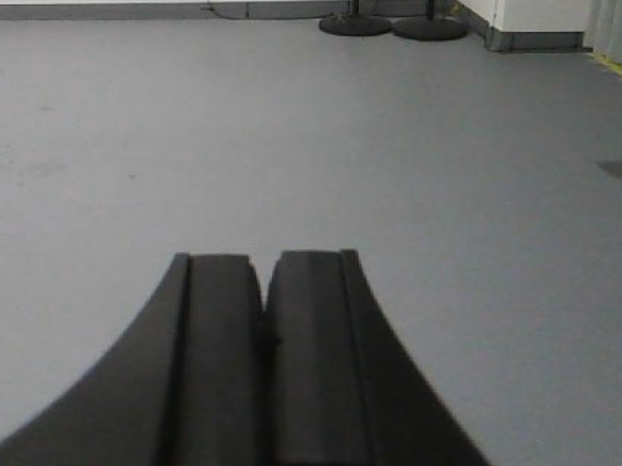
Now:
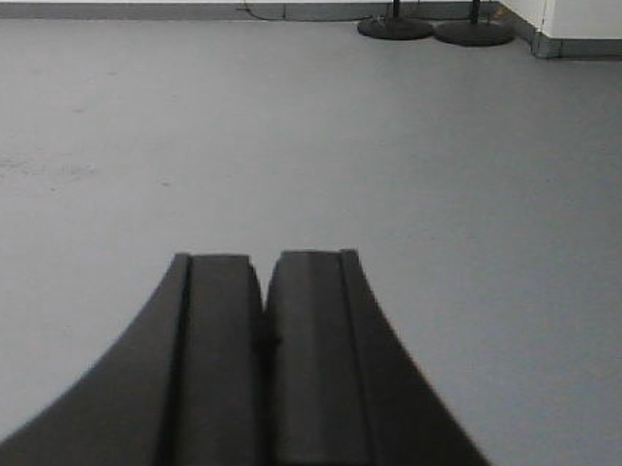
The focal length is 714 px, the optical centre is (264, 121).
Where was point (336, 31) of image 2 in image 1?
[298, 28]
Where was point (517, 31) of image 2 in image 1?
[471, 26]
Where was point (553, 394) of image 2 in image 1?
[498, 356]
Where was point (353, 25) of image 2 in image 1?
[315, 22]
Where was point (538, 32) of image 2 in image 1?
[491, 26]
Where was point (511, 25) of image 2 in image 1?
[465, 20]
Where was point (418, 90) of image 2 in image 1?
[377, 83]
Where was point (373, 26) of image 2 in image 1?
[334, 23]
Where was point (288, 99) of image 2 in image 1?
[252, 94]
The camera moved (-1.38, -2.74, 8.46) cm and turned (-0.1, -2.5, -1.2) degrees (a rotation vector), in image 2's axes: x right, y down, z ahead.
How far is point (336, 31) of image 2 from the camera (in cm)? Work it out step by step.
Same point in image 1: (298, 28)
Lens distortion: small
With the camera's turn undone = (298, 28) rotated by (0.1, 2.5, 1.2) degrees = (331, 28)
Shift in x = 331 − 336 = -5 px, too small to triangulate
Depth by eye ≈ 379.8 cm
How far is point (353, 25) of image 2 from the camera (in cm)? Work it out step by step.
Same point in image 1: (315, 22)
Lens distortion: small
With the camera's turn undone = (315, 22) rotated by (0.1, 2.5, 1.2) degrees = (349, 22)
Shift in x = 349 − 353 = -4 px, too small to triangulate
Depth by eye ≈ 393.2 cm
